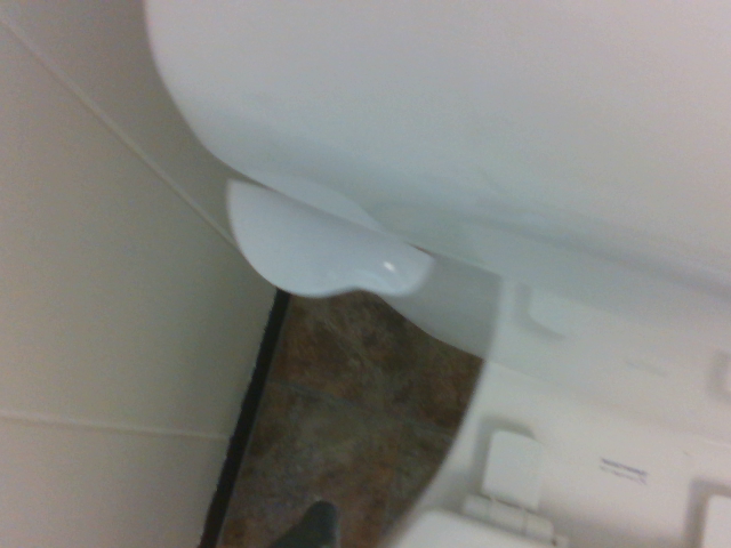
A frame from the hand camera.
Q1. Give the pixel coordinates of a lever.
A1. x=327, y=246

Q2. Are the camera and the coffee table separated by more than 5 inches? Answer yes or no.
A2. coffee table not visible

